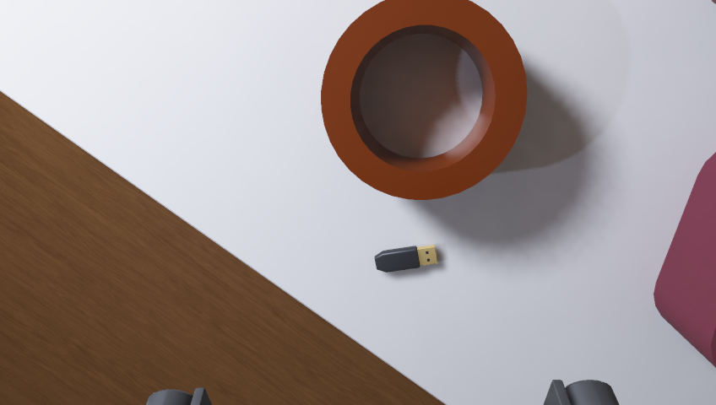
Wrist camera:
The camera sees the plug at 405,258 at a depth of 32 centimetres.
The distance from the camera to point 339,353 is 131 centimetres.
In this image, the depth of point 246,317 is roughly 131 centimetres.
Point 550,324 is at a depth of 33 centimetres.
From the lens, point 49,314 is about 138 centimetres away.
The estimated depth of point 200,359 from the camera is 136 centimetres.
